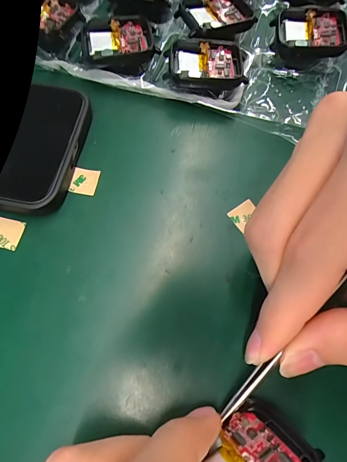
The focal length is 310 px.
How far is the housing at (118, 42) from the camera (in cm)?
19.2
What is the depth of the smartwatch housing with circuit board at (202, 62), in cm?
18.6
